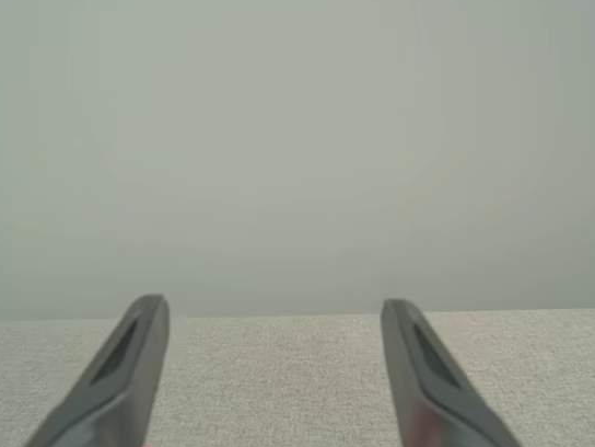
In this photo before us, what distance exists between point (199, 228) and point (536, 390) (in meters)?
0.42

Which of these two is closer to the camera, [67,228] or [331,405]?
[331,405]

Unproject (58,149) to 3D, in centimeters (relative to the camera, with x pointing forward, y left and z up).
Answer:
(63.2, 28.8, 8.9)

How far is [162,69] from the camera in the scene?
588mm

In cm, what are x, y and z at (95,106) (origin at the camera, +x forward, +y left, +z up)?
(60.9, 23.2, 13.3)

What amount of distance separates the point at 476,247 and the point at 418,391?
58.2 cm

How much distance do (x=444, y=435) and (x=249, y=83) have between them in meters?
0.55

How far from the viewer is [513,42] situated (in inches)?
21.83

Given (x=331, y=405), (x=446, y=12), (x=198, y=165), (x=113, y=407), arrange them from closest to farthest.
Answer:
(x=113, y=407), (x=331, y=405), (x=446, y=12), (x=198, y=165)

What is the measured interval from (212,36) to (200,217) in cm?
20.6

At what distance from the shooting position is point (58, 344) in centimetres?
41.8

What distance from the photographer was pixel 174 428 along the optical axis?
12.28 inches

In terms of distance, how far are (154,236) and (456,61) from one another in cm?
39.5

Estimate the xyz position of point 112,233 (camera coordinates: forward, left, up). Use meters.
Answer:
(0.668, 0.236, -0.014)

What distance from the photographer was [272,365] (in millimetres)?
379

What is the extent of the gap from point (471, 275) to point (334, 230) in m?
0.17

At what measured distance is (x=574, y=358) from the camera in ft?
1.24

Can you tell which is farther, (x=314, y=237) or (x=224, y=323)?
(x=314, y=237)

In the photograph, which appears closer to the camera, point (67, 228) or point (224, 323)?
point (224, 323)

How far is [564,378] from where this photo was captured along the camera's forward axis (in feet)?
1.17

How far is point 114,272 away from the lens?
2.258ft

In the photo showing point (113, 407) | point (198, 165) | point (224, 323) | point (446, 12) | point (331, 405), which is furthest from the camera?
point (198, 165)

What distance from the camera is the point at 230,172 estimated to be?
24.61 inches
